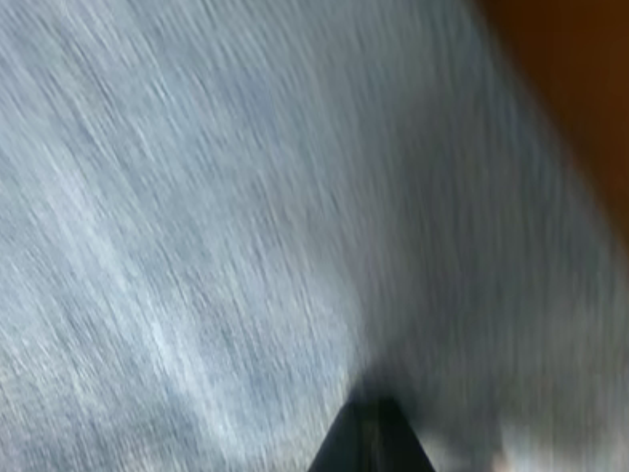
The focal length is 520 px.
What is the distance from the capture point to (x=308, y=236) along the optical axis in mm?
77

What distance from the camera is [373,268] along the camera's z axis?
0.08 m

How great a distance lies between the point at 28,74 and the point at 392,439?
0.07 meters

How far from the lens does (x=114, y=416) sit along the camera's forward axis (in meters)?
0.10

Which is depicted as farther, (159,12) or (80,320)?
(80,320)

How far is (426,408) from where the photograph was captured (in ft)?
0.29

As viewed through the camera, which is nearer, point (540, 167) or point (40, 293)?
point (540, 167)

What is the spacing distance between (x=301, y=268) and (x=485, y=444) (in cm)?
4.6

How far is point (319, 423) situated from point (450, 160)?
0.174ft

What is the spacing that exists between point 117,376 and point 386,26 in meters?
0.08

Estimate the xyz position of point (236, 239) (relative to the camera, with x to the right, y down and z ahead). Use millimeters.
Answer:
(-12, 1, 80)

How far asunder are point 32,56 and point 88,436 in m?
0.07

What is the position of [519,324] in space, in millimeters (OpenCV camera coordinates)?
(32, 14, 77)

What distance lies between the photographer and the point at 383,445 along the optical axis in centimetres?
7.3

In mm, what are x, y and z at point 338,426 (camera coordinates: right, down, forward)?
(4, 30, 82)

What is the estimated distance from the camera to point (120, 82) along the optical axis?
7.2cm

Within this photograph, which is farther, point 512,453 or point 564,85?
point 512,453

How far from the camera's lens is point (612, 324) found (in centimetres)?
7.3

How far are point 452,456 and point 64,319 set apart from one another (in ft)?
0.24

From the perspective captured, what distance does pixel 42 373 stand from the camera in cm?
10.0

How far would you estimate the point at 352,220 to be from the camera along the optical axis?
0.245 feet
